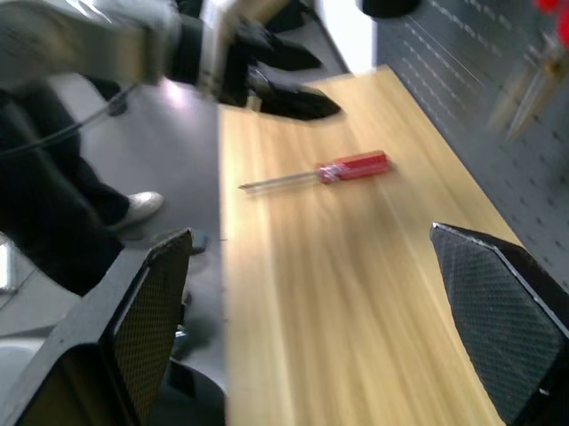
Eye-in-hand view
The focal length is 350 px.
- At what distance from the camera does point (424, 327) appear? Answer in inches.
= 11.4
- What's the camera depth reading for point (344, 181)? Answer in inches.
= 16.3
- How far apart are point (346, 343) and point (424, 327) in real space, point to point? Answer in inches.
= 2.6
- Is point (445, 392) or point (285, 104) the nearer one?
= point (445, 392)
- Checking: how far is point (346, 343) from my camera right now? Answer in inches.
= 11.5
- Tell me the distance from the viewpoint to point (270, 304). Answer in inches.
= 12.9
